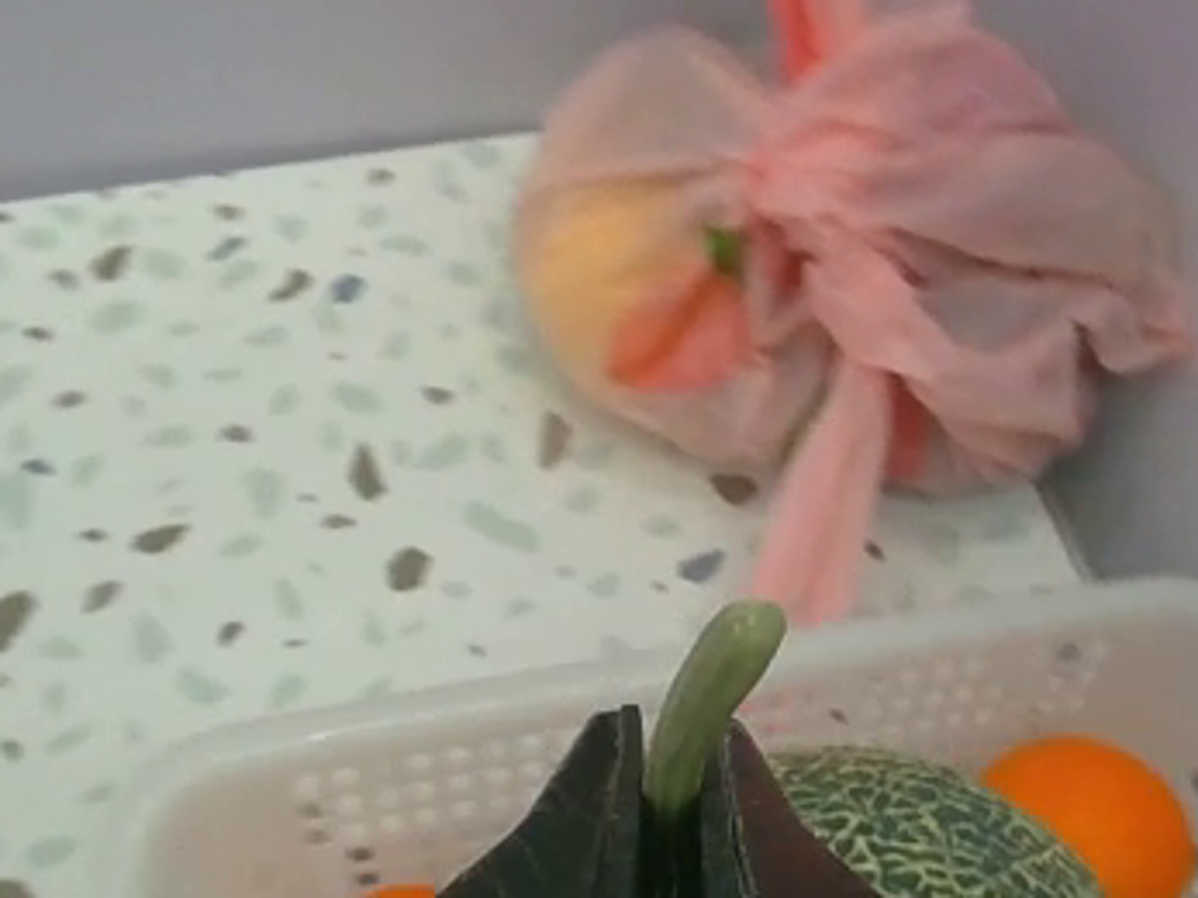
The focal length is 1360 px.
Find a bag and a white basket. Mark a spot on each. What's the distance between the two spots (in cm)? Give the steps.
Bag: at (857, 274), depth ≈ 45.3 cm
White basket: at (253, 827), depth ≈ 37.1 cm
Gap in the image plane ≈ 24.4 cm
Depth gap = 45.3 - 37.1 = 8.2 cm
Straight-line distance = √(gap in the image plane² + depth gap²) = √(24.4² + 8.2²) = 25.7 cm
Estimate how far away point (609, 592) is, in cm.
51.0
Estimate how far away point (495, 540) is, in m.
0.52
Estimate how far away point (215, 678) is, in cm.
47.5
